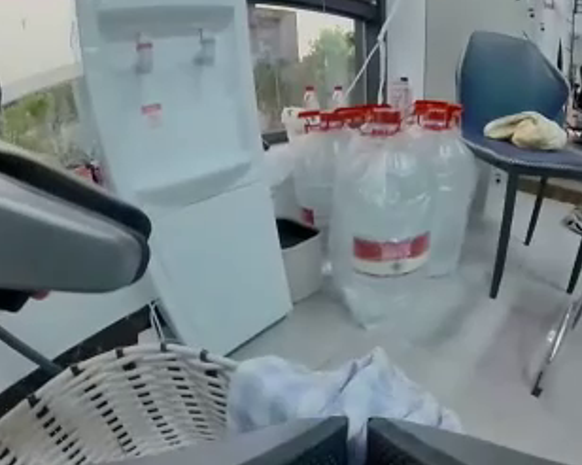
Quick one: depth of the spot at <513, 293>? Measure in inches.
~27.5 in.
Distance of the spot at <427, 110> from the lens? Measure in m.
~0.733 m.
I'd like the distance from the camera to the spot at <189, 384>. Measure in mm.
~196 mm.
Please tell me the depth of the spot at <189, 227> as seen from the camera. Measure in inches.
~21.8 in.
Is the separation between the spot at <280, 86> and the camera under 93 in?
Yes.
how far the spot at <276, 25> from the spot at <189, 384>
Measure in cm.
~149.9 cm.
